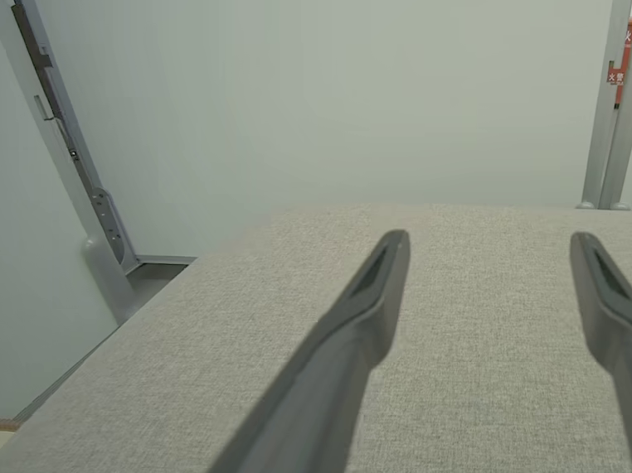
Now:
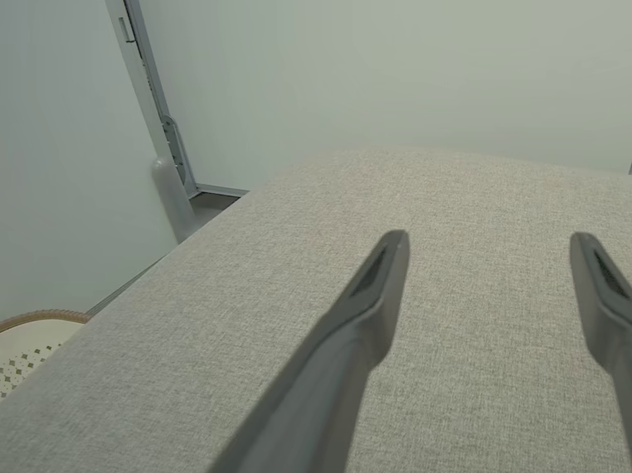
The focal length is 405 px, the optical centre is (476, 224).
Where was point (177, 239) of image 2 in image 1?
[117, 320]
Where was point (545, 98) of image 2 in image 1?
[491, 135]
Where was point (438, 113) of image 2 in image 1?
[386, 160]
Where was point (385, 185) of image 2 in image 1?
[326, 251]
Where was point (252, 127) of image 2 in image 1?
[192, 192]
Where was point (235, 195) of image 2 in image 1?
[182, 263]
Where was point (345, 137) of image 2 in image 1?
[292, 192]
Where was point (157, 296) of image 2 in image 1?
[71, 415]
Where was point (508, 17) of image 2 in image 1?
[444, 62]
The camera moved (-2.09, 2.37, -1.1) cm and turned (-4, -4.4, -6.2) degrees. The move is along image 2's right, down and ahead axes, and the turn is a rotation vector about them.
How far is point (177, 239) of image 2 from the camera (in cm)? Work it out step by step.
Same point in image 1: (117, 320)
Lens distortion: too large to triangulate
Depth by eye ≈ 72.0 cm
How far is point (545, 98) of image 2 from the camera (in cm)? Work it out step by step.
Same point in image 1: (491, 135)
Lens distortion: small
Without the rotation = (491, 135) rotated by (4, 4.4, 6.2) degrees = (534, 108)
Shift in x = 534 - 545 = -11 px
Pixels from centre = 534 - 476 = 58 px
Depth = (focal length × move right - pixels from centre × move ahead) / shift = (405 × (-2.09) - 58 × (-1.1)) / (-11) = (-846.45 - (-63.8)) / (-11) = -782.65 / (-11) = 71.1 cm
